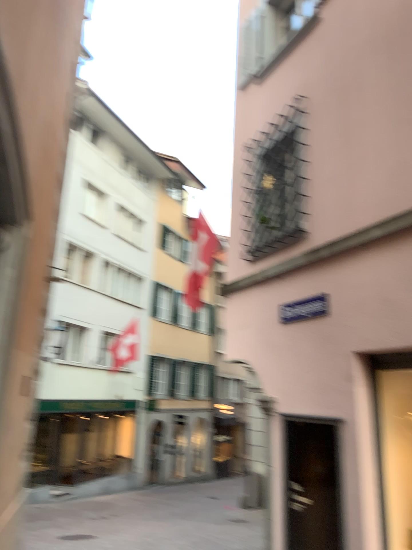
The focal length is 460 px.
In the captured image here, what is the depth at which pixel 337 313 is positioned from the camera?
166 inches

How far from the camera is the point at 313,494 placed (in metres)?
4.14

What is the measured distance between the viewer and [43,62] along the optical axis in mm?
2709

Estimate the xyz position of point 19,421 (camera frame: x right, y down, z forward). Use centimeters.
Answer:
(-134, 105, 327)

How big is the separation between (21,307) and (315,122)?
360 cm

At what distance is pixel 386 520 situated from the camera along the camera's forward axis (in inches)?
150

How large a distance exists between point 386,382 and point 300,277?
54.2 inches

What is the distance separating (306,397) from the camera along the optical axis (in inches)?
175

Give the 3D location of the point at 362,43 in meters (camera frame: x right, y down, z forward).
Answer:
(1.50, -2.22, 4.43)

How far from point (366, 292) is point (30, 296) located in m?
2.69

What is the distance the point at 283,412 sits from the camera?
4695 millimetres

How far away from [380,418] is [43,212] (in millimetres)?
3214

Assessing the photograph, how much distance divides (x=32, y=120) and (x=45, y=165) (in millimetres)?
476

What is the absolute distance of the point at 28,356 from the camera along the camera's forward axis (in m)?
3.30

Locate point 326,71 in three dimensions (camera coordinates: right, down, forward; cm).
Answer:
(128, -217, 492)

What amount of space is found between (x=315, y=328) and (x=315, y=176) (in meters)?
1.58

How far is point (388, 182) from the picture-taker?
3.85 metres

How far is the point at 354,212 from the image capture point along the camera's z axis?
4176 millimetres
